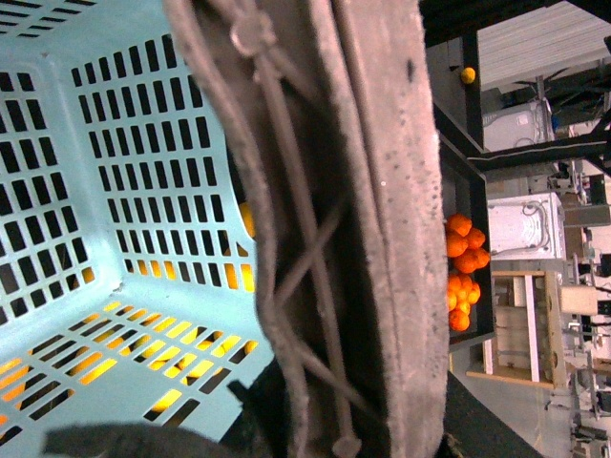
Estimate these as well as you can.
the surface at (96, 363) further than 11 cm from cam yes
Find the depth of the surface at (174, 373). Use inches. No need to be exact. 10 in
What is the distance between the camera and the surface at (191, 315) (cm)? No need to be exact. 30 cm
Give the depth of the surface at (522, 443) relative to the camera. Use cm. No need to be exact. 7 cm
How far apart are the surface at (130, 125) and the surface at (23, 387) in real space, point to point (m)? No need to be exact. 0.19 m
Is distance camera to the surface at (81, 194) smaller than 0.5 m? yes
